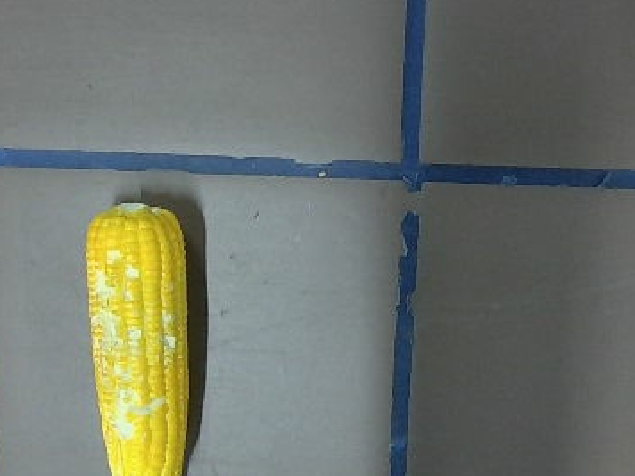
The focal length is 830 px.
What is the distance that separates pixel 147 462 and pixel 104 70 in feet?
0.621

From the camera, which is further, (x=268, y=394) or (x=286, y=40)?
(x=268, y=394)

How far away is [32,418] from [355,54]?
0.252 meters

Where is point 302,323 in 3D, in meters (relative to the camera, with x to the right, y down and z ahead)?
(-0.008, 0.043, 0.420)

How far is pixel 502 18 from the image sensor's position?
37.9 centimetres

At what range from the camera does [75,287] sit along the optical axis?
0.421 metres

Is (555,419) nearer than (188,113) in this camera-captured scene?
No

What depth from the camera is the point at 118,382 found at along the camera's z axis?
388 mm

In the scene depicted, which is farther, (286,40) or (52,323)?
(52,323)

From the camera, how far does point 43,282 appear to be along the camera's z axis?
1.383ft

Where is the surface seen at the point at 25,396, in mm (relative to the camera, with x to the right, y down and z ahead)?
(-152, 83, 438)

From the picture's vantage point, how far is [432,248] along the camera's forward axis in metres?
0.407

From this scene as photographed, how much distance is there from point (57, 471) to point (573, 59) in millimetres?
338

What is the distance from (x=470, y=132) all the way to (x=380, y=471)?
0.184 metres

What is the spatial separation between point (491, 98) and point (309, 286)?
12.7 cm

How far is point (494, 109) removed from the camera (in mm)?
389

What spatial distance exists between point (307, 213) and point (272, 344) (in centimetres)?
7.2

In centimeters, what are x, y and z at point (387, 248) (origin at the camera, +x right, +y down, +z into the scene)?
(3.5, 0.5, 40.8)

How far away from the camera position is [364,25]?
0.382 meters

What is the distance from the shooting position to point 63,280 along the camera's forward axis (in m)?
0.421

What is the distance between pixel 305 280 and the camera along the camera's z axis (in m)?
0.414
